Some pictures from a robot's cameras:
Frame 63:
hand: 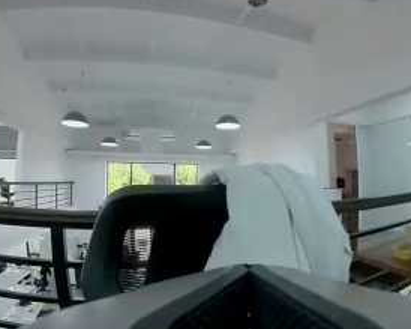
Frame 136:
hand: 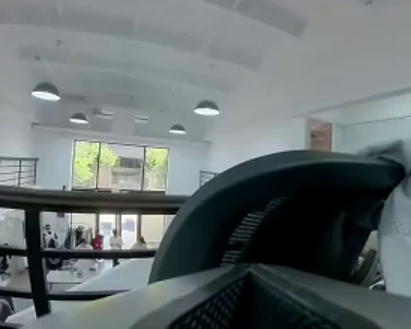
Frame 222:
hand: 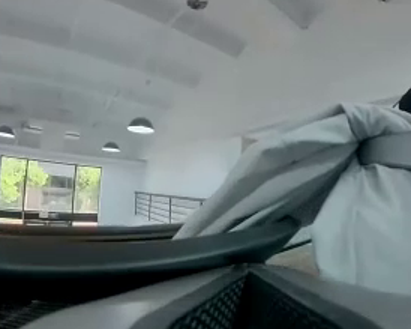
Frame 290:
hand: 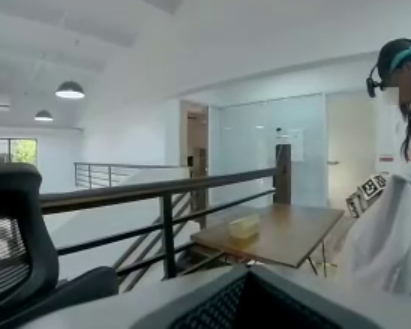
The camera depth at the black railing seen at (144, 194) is one hundred twelve centimetres.
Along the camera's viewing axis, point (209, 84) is three hundred thirty-eight centimetres out.
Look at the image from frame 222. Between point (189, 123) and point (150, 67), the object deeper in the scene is point (189, 123).
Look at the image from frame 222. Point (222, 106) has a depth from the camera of four hundred fifty-two centimetres.
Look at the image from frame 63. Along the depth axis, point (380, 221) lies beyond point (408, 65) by one hundred sixty-six centimetres.
